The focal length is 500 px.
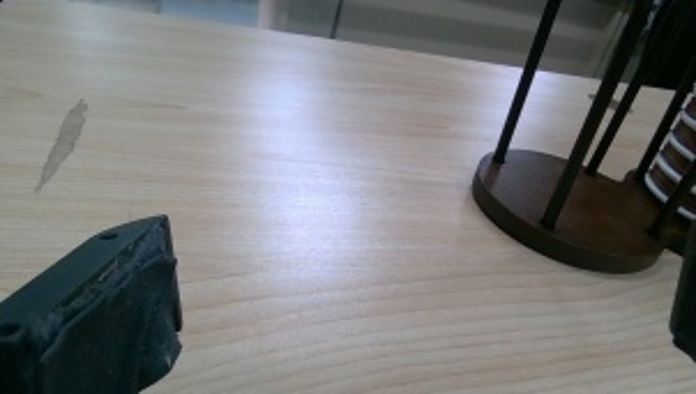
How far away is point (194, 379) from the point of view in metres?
0.14

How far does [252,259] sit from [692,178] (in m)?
0.21

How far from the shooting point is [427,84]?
17.36 inches

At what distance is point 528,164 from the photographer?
0.30 metres

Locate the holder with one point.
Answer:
[563,208]

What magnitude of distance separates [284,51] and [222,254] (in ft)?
0.92

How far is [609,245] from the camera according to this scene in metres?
0.24

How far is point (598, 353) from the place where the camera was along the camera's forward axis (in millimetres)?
186

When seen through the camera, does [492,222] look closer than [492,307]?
No

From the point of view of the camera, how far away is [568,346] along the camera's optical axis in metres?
0.19

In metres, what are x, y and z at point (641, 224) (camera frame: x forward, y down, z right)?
(0.262, 0.015, 0.159)

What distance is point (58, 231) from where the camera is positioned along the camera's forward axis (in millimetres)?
188

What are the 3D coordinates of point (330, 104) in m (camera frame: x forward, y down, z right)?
(0.352, -0.063, -0.011)

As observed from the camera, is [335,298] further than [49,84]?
No

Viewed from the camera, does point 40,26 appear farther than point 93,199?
Yes

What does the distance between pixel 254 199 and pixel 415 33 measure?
1.51m

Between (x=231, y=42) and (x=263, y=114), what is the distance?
141mm

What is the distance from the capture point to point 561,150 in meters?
0.37
